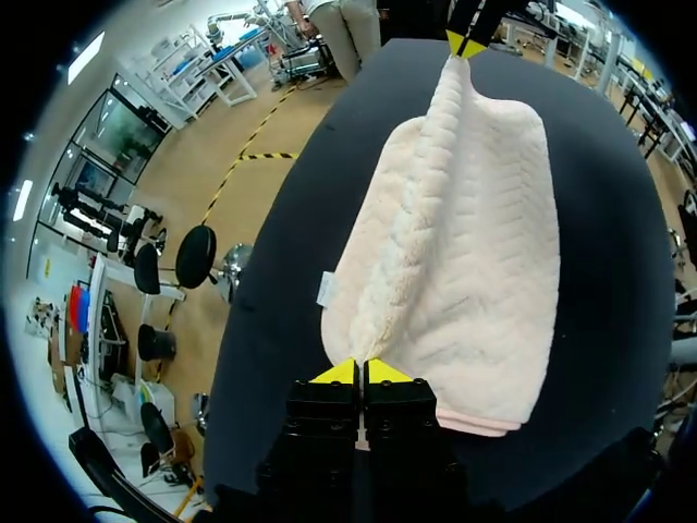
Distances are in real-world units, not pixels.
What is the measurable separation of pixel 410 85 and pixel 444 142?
0.27 m

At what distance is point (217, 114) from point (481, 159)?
3237 millimetres

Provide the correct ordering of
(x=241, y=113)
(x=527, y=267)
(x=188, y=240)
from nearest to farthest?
(x=527, y=267)
(x=188, y=240)
(x=241, y=113)

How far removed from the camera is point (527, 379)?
0.380ft

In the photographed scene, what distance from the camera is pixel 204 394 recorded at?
1022 mm

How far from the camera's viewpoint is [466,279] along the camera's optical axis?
0.14 m

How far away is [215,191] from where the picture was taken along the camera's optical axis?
1489 mm

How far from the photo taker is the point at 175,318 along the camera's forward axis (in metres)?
1.24

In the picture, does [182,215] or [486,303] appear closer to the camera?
[486,303]

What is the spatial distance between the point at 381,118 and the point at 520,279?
0.27 metres

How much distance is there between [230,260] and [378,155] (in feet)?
3.85

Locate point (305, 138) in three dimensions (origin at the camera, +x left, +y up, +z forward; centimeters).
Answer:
(35.8, 89.8, 137.1)

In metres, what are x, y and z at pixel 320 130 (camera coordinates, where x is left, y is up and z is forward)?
(0.056, 0.210, 0.298)

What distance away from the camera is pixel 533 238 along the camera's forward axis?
144mm

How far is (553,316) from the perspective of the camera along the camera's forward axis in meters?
0.13

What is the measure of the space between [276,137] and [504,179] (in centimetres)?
176.8

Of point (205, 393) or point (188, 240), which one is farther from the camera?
point (205, 393)

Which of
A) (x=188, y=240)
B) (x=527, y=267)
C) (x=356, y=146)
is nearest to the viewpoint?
(x=527, y=267)

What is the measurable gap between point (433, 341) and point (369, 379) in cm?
6.3

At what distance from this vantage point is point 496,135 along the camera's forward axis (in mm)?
168

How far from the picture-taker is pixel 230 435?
0.644 ft

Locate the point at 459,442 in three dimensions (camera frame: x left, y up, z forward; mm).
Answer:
(-94, -161, 155)

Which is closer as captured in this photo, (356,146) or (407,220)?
(407,220)
